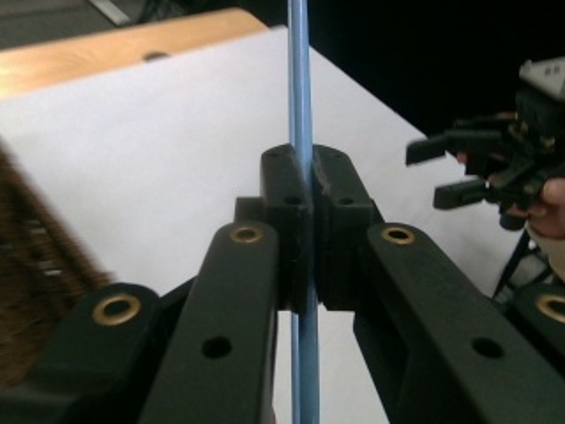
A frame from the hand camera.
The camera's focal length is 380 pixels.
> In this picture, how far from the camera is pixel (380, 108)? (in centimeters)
60.5
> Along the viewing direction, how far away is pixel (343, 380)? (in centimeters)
32.0
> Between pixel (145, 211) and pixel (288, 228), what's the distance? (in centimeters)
29.5
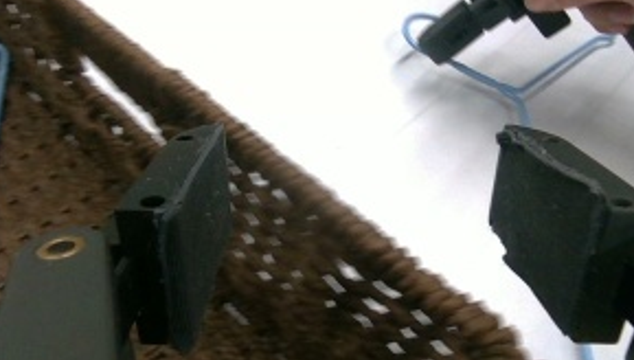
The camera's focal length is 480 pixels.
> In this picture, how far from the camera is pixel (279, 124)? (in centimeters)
32.0
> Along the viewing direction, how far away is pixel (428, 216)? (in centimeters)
28.1
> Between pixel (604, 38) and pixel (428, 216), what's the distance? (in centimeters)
27.7
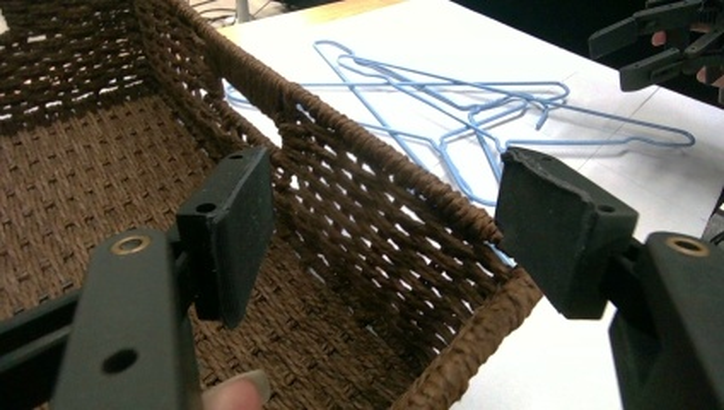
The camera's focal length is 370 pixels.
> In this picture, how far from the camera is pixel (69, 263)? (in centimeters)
22.6
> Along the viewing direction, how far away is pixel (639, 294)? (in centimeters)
7.1
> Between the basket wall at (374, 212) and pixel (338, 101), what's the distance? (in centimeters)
24.7
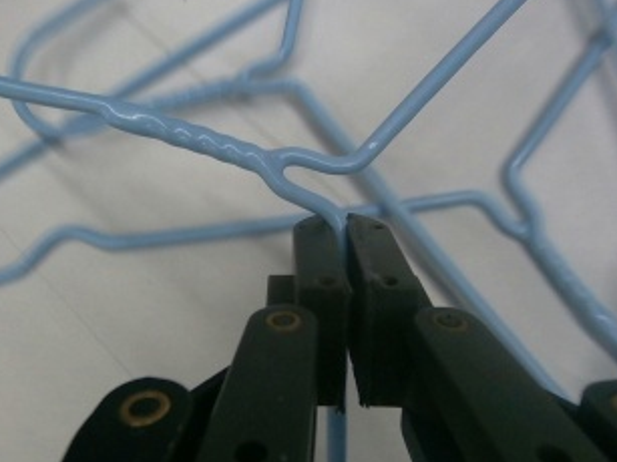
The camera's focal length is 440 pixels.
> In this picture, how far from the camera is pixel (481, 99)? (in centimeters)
14.6
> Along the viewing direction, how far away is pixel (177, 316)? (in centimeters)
14.7
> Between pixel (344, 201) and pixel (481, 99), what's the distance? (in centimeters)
5.7
